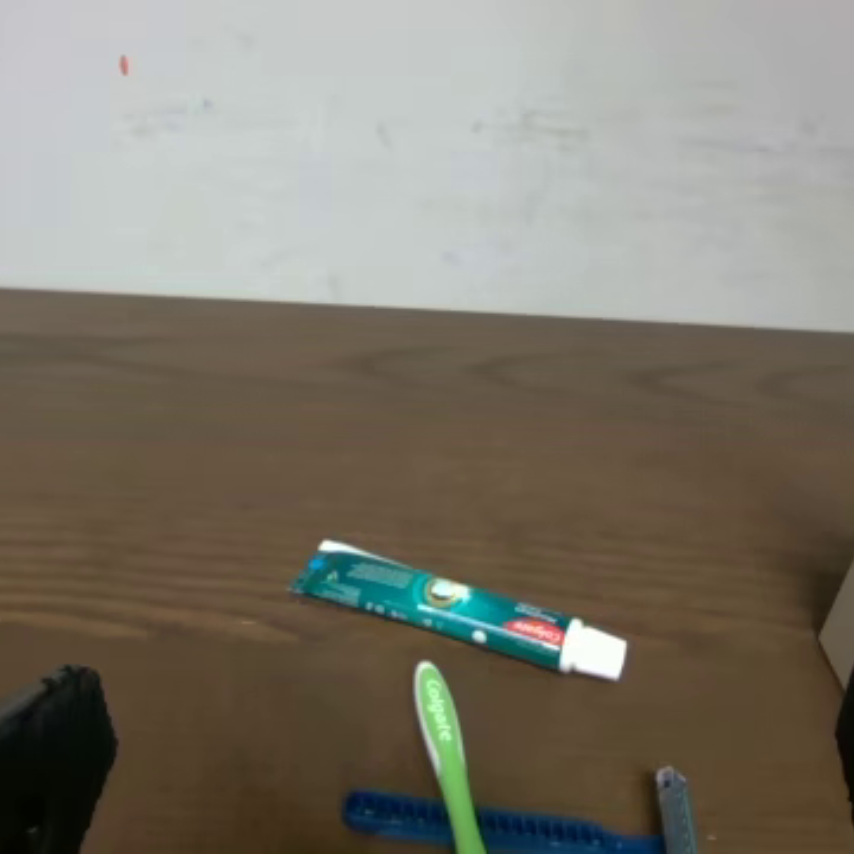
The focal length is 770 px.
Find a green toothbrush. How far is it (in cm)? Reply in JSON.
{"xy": [432, 696], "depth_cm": 27.8}
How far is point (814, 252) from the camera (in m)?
0.60
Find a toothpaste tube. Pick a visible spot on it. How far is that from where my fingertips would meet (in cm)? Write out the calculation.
Where the fingertips would meet: at (447, 702), depth ≈ 9.5 cm
Toothpaste tube: at (352, 580), depth ≈ 33.4 cm
Ahead = object depth - fingertip depth = 33.4 - 9.5 = 23.9 cm
Right of the fingertips ≈ -4.4 cm
Down from the fingertips ≈ 3.1 cm
Distance = √(ahead² + right² + down²) = √(23.9² + (-4.4)² + 3.1²) = 24.5 cm
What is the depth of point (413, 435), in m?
0.46
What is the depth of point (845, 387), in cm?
55.5
